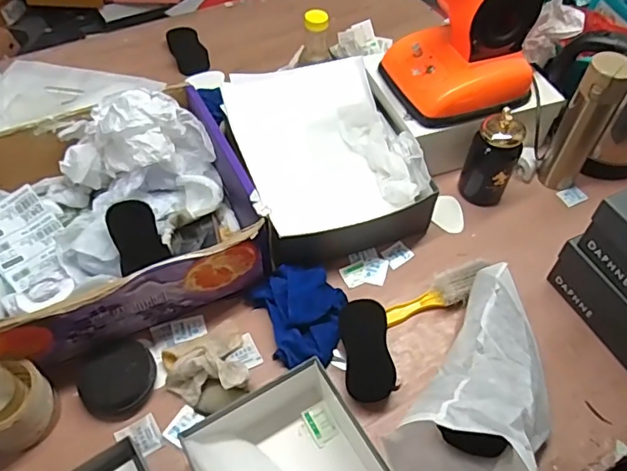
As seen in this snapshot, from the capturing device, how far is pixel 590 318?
2.498 feet

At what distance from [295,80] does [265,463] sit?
604 millimetres

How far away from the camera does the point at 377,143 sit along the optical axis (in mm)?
866

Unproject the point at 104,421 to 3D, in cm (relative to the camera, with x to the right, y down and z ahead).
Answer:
(-26.1, 23.1, 68.5)

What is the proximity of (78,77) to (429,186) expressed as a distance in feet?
2.407

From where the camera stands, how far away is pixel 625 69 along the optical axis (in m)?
0.750

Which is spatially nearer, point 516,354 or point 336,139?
point 516,354

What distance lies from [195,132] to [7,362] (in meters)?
0.395

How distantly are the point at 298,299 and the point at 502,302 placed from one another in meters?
0.273

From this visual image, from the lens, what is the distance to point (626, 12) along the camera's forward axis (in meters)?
1.045

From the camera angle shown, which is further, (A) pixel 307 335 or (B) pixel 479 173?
(B) pixel 479 173

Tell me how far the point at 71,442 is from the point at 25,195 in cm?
37.0

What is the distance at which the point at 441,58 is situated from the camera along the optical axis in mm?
856

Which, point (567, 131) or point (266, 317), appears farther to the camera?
point (567, 131)

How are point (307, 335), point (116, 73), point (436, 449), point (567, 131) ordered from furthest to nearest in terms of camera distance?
1. point (116, 73)
2. point (567, 131)
3. point (307, 335)
4. point (436, 449)

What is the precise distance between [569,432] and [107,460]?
0.561m

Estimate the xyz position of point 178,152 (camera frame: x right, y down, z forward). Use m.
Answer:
(-0.203, -0.125, 0.827)

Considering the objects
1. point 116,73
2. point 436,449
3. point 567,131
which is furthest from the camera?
point 116,73

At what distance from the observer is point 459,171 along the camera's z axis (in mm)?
918

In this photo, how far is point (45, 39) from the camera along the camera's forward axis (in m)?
2.340

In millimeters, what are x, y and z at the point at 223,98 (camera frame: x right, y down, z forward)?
(-145, -223, 887)

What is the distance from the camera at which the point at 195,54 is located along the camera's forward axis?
1.119m

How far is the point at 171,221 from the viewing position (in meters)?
0.812
